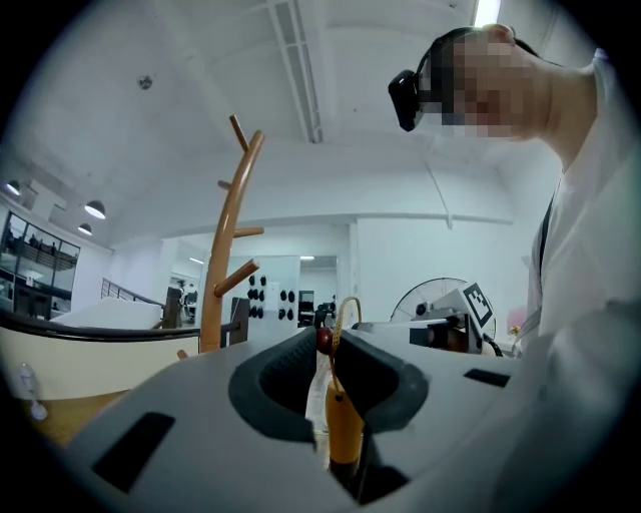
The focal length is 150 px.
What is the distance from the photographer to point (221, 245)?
0.230 m

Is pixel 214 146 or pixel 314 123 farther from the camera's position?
pixel 214 146

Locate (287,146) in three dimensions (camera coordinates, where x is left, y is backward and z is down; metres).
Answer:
(0.515, -1.983, -1.637)

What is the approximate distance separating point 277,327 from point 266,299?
0.683m

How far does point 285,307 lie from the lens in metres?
3.198

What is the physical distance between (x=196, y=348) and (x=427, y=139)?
10.580ft

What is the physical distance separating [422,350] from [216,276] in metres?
0.269

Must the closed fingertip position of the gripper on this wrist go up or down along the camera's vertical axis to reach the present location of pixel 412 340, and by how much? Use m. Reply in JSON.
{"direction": "down", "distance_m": 0.036}

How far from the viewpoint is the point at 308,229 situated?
143.12 inches

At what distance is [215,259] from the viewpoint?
0.725 ft

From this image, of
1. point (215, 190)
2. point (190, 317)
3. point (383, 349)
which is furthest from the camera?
point (190, 317)

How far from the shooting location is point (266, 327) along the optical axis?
3.136 m

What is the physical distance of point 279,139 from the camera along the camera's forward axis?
2.047 metres

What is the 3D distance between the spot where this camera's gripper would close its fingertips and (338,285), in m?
3.218

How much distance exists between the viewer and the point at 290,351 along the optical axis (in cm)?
7.5

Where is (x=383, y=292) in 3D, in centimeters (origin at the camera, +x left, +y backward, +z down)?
(-55.5, -130.0, 34.1)

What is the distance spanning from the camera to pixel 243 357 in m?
0.064

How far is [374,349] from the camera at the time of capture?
0.071 meters

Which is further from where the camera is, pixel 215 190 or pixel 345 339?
pixel 215 190

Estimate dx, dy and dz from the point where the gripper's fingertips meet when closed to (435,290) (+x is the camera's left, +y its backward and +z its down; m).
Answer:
(-0.840, -0.857, 0.213)

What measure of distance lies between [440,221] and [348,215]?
1026 mm

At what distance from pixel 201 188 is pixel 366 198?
102.29 inches

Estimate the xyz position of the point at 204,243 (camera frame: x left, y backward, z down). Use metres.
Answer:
(3.119, -3.447, -0.285)

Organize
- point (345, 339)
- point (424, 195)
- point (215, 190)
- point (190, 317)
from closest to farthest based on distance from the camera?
point (345, 339) → point (424, 195) → point (215, 190) → point (190, 317)

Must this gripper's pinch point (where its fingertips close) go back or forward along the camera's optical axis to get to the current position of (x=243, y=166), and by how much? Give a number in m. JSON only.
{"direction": "forward", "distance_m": 0.174}

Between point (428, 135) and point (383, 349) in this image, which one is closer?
point (383, 349)

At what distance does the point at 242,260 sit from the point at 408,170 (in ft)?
12.948
